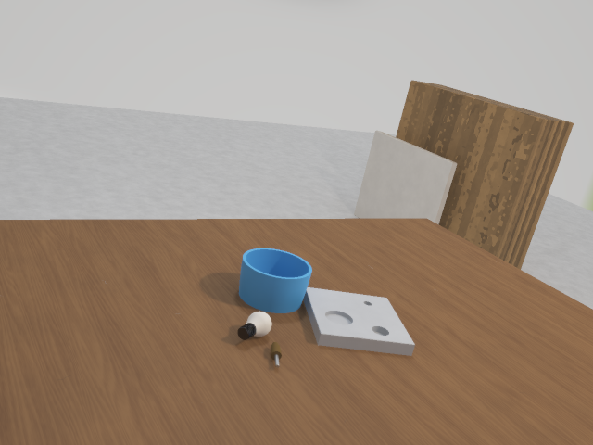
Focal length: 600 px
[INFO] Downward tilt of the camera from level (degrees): 19
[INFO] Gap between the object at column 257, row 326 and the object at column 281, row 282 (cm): 4.0
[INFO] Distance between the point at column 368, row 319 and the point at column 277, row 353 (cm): 14.0
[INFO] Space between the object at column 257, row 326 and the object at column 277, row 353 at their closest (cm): 1.4
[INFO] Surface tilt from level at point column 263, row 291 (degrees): 85
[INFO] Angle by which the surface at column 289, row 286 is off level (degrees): 87
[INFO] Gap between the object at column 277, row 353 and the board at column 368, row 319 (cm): 4.9
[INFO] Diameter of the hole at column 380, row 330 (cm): 1.9
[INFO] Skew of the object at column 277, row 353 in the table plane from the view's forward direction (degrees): 9
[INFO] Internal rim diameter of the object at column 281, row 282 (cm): 7.5
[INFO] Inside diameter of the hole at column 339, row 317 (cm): 3.2
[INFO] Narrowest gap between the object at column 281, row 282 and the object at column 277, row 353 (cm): 7.5
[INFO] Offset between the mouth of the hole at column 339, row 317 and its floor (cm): 0.5
